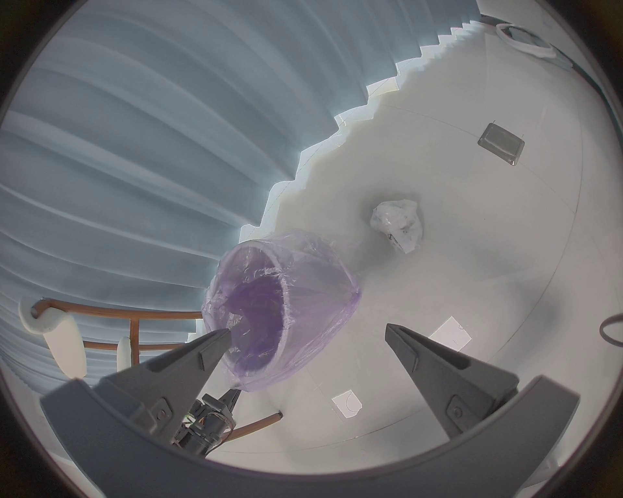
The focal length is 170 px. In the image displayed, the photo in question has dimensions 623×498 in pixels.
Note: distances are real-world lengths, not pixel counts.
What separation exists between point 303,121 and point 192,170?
373 millimetres

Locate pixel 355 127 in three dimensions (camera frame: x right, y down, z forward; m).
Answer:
(0.157, -0.422, 0.497)

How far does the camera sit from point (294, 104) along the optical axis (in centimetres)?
39.9

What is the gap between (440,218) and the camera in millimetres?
314

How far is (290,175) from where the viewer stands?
22.03 inches

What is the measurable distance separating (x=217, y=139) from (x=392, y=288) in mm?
607

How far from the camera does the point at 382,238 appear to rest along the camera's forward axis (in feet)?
1.26

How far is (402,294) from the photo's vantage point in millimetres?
330

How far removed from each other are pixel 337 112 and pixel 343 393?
900mm

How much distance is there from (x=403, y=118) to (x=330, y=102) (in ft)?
0.82

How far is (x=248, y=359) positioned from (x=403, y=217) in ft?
1.29

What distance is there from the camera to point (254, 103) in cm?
38.2

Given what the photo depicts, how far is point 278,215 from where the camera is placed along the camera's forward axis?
610 millimetres

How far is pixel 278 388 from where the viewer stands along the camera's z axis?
1.461 ft

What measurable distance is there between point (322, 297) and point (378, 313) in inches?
7.77

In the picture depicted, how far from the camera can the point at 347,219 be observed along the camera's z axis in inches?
17.77

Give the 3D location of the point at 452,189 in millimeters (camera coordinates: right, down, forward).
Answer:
(330, -138, 305)

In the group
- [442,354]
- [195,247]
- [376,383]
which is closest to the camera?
[442,354]

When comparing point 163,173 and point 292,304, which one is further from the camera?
point 163,173

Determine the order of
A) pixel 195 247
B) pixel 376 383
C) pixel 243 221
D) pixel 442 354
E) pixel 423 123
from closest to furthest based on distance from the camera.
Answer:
pixel 442 354, pixel 376 383, pixel 423 123, pixel 195 247, pixel 243 221

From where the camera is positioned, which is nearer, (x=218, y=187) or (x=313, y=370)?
(x=313, y=370)

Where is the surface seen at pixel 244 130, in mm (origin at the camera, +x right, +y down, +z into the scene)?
(-177, -318, 378)

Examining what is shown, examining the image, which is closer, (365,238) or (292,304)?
(292,304)
